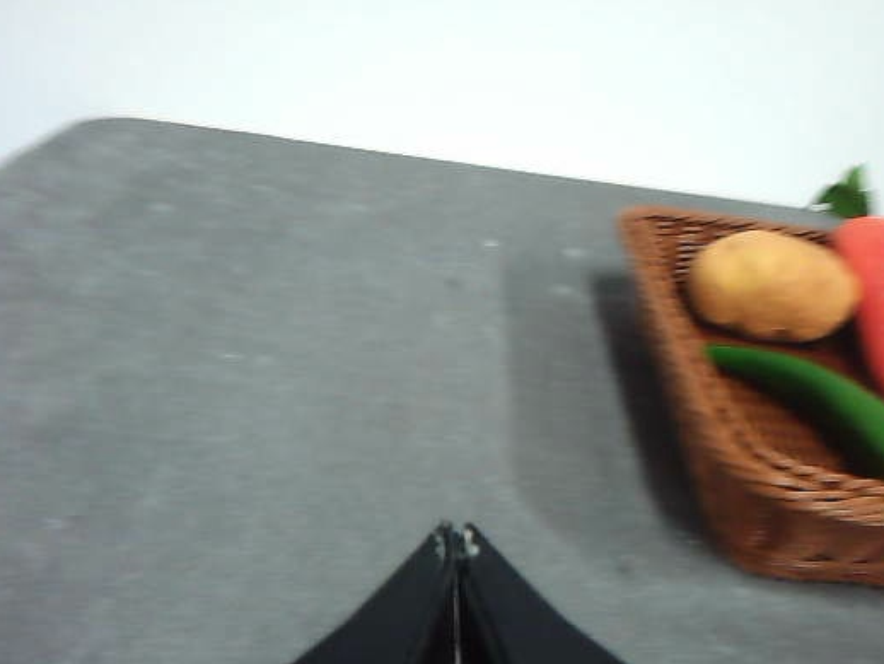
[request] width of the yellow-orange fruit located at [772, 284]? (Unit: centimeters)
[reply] Approximately 6.2 centimeters.
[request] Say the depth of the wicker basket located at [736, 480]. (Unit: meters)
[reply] Somewhere near 0.272 meters.
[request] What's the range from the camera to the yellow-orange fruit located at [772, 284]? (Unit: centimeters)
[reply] 43.6 centimeters.
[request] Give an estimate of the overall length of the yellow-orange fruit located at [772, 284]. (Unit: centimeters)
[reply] About 9.5 centimeters, I think.
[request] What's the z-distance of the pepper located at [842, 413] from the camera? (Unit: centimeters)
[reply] 36.2 centimeters or so.
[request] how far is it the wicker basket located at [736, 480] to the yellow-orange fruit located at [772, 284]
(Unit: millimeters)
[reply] That's roughly 204 millimeters.
